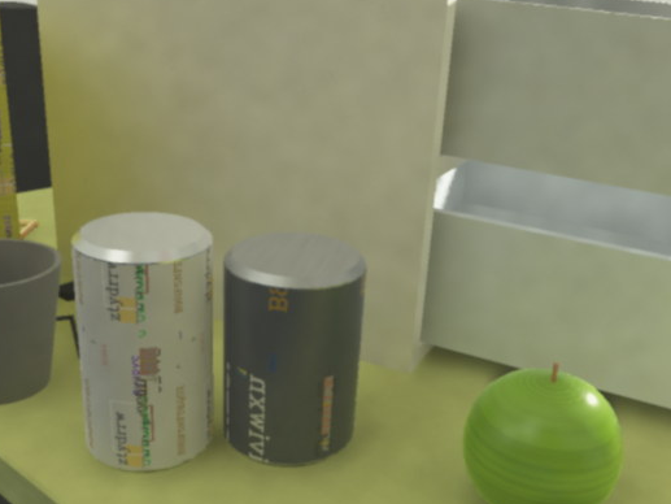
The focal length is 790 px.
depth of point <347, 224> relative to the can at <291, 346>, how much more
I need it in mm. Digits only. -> 119
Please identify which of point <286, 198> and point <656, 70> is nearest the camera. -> point <656, 70>
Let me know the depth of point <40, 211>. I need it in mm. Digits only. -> 789
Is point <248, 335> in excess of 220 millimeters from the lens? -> yes
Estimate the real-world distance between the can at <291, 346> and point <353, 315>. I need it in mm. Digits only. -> 36
